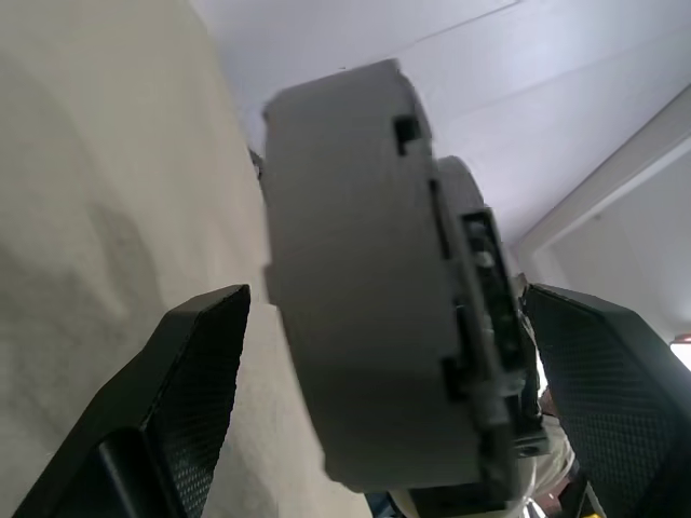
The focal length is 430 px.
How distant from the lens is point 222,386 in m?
0.082

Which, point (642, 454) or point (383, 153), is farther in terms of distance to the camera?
point (383, 153)

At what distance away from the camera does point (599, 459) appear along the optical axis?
0.239 feet

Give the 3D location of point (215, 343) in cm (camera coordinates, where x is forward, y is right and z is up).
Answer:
(7.9, -2.4, -1.5)

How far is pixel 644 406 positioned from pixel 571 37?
104.9 cm

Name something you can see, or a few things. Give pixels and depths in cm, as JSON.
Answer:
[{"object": "lid", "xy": [357, 324], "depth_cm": 7.8}]

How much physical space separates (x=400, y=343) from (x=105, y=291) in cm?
15.6

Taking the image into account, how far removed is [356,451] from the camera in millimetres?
85

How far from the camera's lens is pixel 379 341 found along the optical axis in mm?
77

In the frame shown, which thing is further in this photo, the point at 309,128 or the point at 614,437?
the point at 309,128

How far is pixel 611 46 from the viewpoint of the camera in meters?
0.900

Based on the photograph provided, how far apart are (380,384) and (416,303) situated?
16mm

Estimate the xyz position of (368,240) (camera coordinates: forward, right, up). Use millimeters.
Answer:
(80, 5, 4)

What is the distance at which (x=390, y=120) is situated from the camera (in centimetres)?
8.6

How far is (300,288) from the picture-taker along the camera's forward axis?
8.2 centimetres

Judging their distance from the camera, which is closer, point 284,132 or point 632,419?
point 632,419

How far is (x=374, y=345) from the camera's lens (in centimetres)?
7.7

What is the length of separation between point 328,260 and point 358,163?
2.1 centimetres
